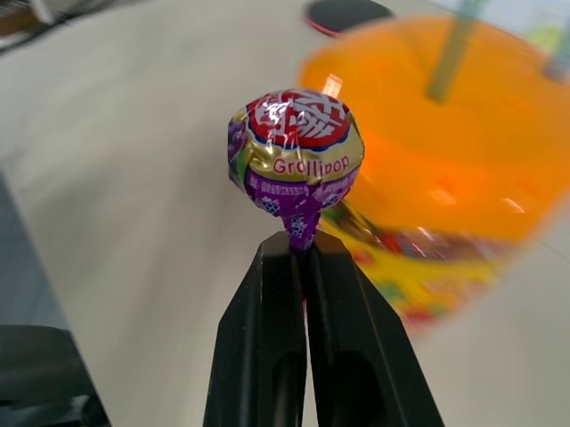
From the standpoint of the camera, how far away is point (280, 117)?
0.076 m

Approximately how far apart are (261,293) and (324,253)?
1.9 cm

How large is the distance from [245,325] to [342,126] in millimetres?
46

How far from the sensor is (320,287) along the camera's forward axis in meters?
0.069

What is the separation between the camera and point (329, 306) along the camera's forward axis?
0.065 metres

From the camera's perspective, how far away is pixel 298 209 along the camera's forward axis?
0.074 meters

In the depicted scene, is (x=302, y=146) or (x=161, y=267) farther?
(x=161, y=267)

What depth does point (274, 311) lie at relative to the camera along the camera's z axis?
0.064 meters

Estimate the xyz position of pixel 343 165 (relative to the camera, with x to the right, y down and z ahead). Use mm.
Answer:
(13, -10, 75)

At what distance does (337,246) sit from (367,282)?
1.2 cm

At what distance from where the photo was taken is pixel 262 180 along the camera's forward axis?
73 millimetres

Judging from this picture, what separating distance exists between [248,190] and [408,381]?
47 millimetres

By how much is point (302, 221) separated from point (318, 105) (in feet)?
0.087

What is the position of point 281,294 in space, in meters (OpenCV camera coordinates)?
(0.000, 0.016, 0.068)

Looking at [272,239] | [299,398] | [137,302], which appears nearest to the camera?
[299,398]

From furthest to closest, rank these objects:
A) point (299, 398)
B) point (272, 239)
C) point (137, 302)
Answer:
1. point (137, 302)
2. point (272, 239)
3. point (299, 398)

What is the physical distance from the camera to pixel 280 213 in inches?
3.00

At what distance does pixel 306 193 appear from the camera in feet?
0.235

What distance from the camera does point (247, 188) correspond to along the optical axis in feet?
0.253

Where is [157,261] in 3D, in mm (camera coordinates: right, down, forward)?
(-95, 38, 270)

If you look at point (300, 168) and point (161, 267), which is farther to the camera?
point (161, 267)
